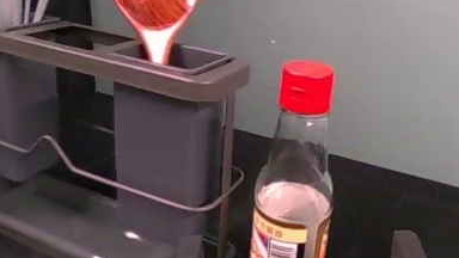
I need the width of the red cap @ column 307, row 80. Use centimetres. Number only.
2.7
